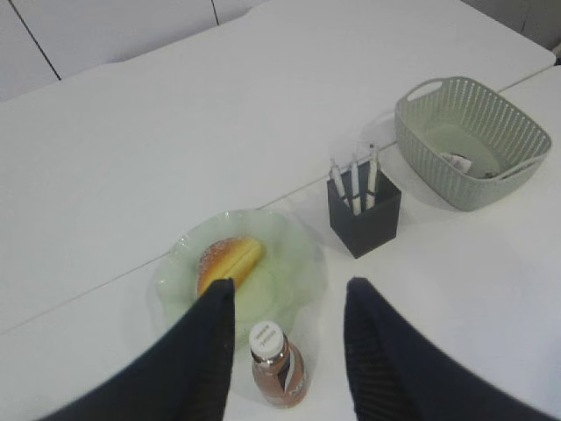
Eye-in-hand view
Operator: Which object, point (x=479, y=271) or point (x=274, y=153), has more distance to the camera? Format: JSON
Robot: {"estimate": "point (x=274, y=153)"}
Operator: Under 800 mm from the camera, point (x=224, y=20)? Format: JSON
Robot: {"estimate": false}
Operator: What distance separates point (x=351, y=313) from the camera? In mm, please. Format: JSON
Robot: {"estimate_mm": 108}
Operator: Which is nearest the camera out of point (x=264, y=133) and point (x=334, y=379)? Format: JSON
Robot: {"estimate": "point (x=334, y=379)"}
